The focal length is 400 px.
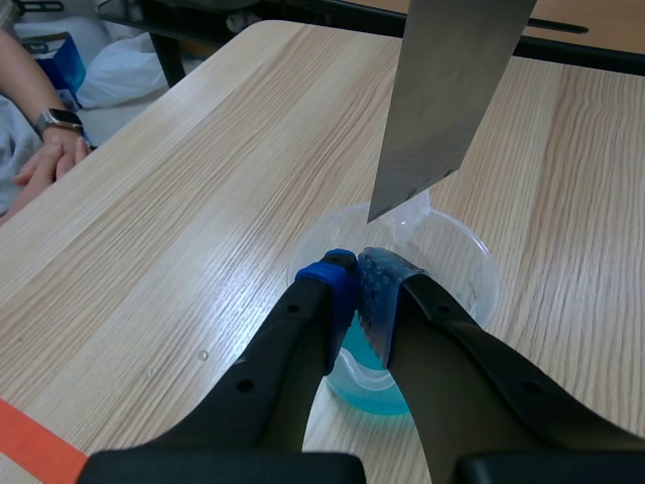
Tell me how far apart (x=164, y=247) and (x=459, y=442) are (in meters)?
0.28

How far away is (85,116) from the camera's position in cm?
185.7

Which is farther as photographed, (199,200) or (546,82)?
(546,82)

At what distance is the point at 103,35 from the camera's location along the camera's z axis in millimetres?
2006

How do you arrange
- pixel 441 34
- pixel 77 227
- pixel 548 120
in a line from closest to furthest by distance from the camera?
pixel 441 34
pixel 77 227
pixel 548 120

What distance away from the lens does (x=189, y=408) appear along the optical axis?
23.2 centimetres

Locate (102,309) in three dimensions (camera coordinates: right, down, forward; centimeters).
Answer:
(-15.8, 4.2, 27.8)

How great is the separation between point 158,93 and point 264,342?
2.10 meters

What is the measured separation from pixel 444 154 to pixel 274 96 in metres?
0.34

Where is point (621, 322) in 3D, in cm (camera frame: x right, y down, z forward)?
(18.9, 4.6, 25.1)

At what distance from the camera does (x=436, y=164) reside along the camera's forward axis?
137 millimetres

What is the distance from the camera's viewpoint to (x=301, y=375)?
8.3cm

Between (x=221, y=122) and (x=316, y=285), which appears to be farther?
(x=221, y=122)

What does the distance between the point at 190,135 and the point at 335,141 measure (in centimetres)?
14.6

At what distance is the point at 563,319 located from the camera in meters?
0.25

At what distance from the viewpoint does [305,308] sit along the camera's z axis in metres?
0.09

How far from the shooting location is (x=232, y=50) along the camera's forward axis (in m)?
0.50
